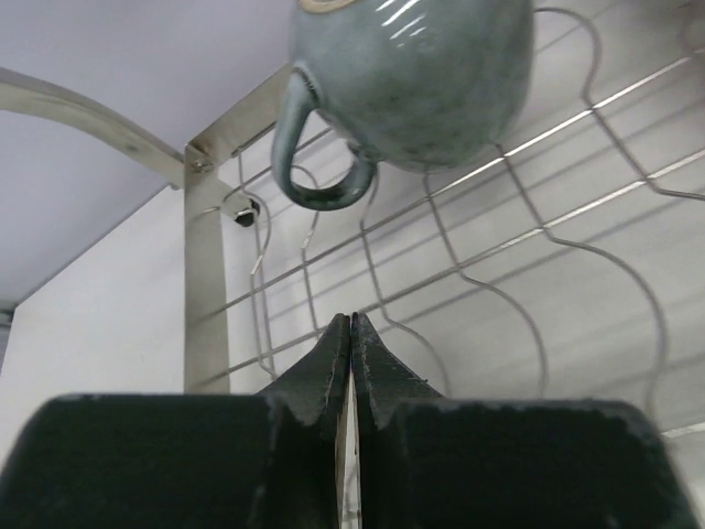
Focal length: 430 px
| spatial distance the spot at (122, 388) to the spot at (119, 308) (centimetres) | 8.9 |
| spatial distance the spot at (85, 406) to the spot at (412, 312) (centimetres) | 21.5 |
| spatial distance the spot at (543, 29) to the spot at (51, 252) (centimetres) | 58.7 |
| distance to the spot at (119, 308) minus distance to the spot at (85, 406) (centimetres) | 38.8 |
| distance camera to the spot at (543, 29) (centimetres) | 26.1 |
| closer one (the spot at (122, 388), the spot at (412, 312)) | spot at (412, 312) |
| closest between the spot at (347, 299) and the spot at (51, 252) | spot at (347, 299) |
